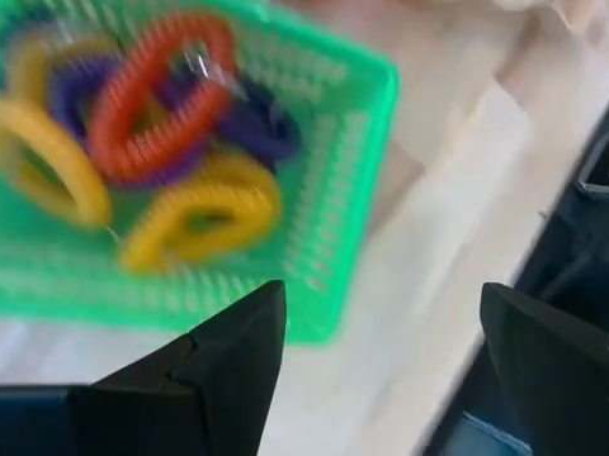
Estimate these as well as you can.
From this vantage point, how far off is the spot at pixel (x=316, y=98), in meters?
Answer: 0.185 m
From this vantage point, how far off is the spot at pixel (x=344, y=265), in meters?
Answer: 0.160 m
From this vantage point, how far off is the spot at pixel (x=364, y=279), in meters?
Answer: 0.227 m
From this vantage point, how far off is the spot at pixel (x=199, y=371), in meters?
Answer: 0.063 m
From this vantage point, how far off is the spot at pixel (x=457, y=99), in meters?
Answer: 0.229 m
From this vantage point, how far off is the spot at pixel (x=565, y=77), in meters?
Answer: 0.252 m
